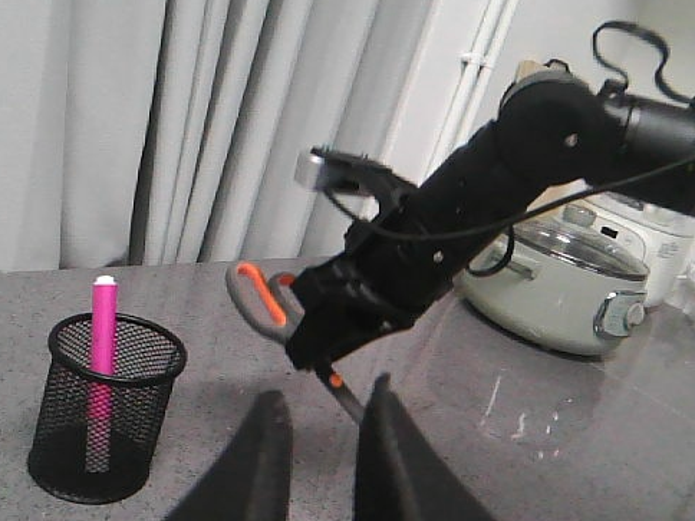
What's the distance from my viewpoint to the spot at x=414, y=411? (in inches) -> Around 27.9in
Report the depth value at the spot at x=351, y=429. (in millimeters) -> Around 642mm
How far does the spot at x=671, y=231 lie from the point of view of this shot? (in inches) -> Around 50.1in
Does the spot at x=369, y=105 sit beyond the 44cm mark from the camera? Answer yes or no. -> Yes
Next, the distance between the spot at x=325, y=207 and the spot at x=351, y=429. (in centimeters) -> Around 46.0cm
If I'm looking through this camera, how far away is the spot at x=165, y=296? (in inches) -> Around 30.1in
